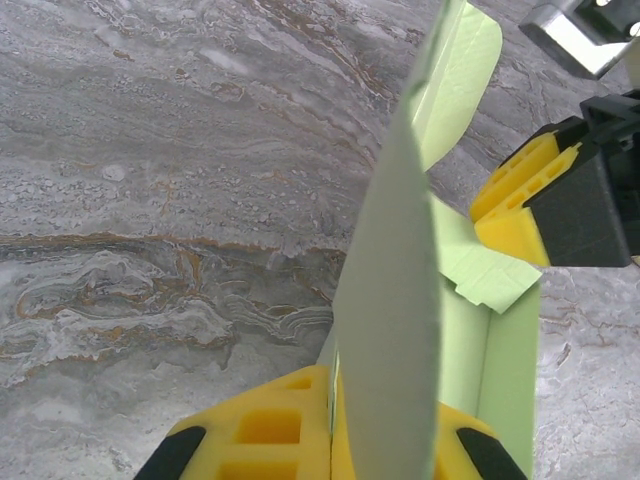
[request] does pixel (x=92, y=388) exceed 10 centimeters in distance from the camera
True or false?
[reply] true
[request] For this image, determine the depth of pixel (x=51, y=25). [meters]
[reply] 0.224 meters
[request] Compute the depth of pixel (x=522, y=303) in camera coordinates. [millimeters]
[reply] 244 millimeters
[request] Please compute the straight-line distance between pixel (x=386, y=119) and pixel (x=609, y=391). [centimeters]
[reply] 27.0 centimeters
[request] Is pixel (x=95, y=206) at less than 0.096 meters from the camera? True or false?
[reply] false
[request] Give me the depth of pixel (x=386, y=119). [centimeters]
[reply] 31.2 centimeters
